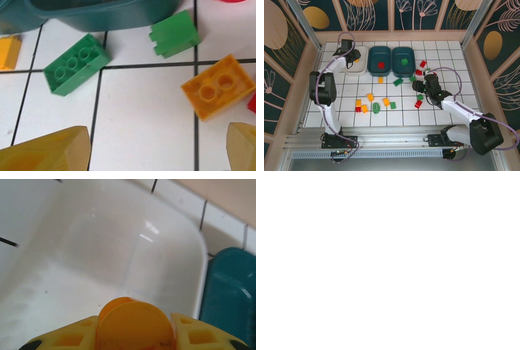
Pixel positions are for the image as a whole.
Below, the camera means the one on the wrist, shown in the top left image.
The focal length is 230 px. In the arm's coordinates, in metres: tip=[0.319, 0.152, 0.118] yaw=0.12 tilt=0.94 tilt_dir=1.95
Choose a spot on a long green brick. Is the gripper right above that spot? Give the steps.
Long green brick: at (76, 64)
Going straight down, the gripper lands at: (200, 147)
Offset right in the image ~ -0.110 m
Offset up in the image ~ 0.078 m
Image right, in the arm's axes = (cos(yaw), sin(yaw)) = (cos(0.12), sin(0.12)) = (0.993, 0.120)
Image up, in the arm's axes = (-sin(yaw), cos(yaw)) = (-0.120, 0.993)
Move = offset right * image right + offset up * image up = -0.110 * (0.993, 0.120) + 0.078 * (-0.120, 0.993) = (-0.119, 0.064) m
Target = tip + move = (0.319, 0.152) + (-0.119, 0.064) = (0.200, 0.216) m
Distance to move = sqrt((-0.119)**2 + 0.064**2) = 0.135 m
Lined up (within 0.02 m)? 0.135 >= 0.02, so no
